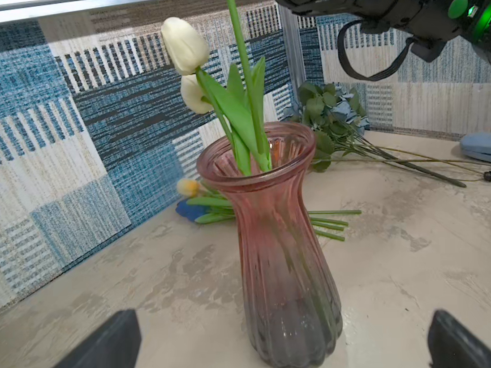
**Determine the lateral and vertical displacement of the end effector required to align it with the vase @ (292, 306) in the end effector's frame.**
right: 0.013 metres / down: 0.147 metres

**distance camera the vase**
roughly 0.270 metres

